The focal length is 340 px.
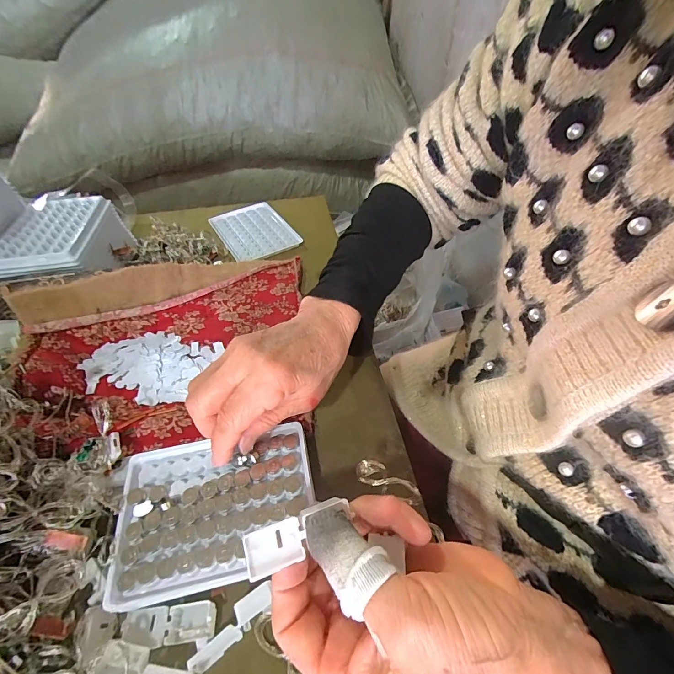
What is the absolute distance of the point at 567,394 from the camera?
16.6 cm

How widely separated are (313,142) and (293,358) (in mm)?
1115

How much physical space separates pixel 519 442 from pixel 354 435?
0.418 feet

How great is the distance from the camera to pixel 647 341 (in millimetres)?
137

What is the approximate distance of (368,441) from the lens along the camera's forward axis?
0.282 m

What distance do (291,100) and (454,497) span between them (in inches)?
48.00

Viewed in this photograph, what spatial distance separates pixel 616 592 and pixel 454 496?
0.373ft

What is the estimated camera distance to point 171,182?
1.130 meters

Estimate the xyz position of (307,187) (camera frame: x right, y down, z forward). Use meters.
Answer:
(-0.119, -0.593, 1.332)

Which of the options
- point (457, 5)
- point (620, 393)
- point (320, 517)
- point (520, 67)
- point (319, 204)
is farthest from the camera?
point (457, 5)

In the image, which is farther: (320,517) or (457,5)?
(457,5)

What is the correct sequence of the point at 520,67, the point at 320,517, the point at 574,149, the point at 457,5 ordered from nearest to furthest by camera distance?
the point at 320,517, the point at 574,149, the point at 520,67, the point at 457,5

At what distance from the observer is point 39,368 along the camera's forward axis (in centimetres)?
28.9

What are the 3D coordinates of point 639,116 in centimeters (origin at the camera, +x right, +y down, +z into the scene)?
(13.4, -9.8, 15.0)

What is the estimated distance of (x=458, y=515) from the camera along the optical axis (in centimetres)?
29.5

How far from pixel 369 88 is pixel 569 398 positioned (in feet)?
4.110

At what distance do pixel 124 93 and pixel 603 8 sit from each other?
1056 mm

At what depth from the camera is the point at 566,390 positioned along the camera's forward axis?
0.547 ft

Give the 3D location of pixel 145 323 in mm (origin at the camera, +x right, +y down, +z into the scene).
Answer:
(-200, -15, 351)

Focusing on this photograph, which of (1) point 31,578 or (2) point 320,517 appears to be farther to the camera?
(1) point 31,578

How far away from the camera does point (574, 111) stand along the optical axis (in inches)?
7.09

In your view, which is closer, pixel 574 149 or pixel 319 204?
pixel 574 149

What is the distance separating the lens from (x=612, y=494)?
18.1cm
